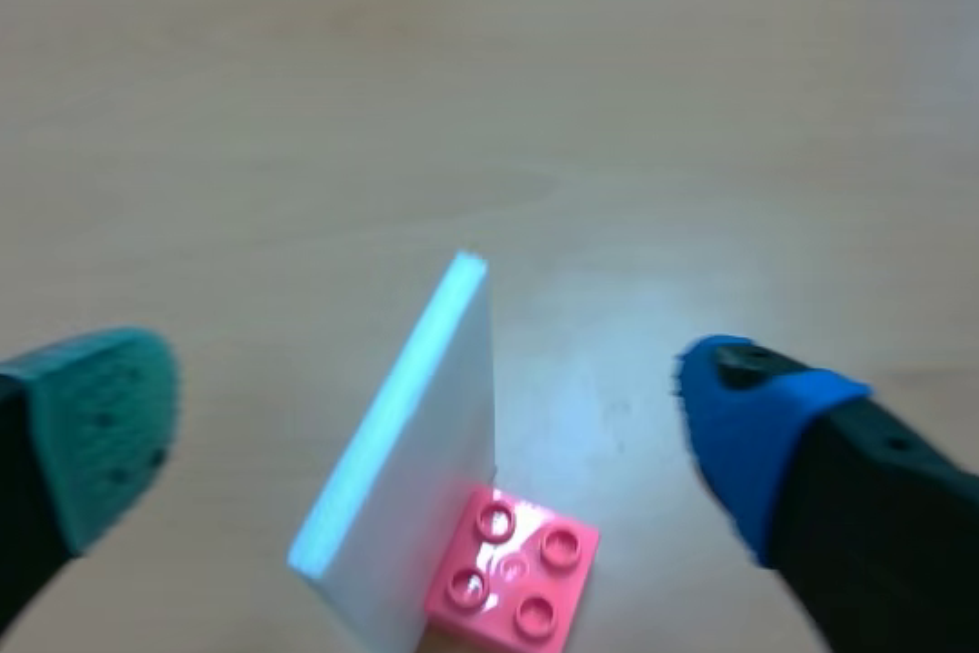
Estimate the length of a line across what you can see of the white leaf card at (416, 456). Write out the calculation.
Real span ~ 5.5 cm
Opposite edges: (343, 619), (489, 297)
Span in the image = sqrt((489 - 343)**2 + (619 - 297)**2) = 354 px
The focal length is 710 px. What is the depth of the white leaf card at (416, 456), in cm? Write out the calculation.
Distance = focal length * real span / span in the image = 710 * 5.5 / 354 = 11.0 cm
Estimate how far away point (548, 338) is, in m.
0.220
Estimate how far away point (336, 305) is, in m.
0.227
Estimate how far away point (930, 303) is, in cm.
22.7
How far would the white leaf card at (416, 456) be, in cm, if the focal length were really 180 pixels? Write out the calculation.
Distance = focal length * real span / span in the image = 180 * 5.5 / 354 = 2.8 cm
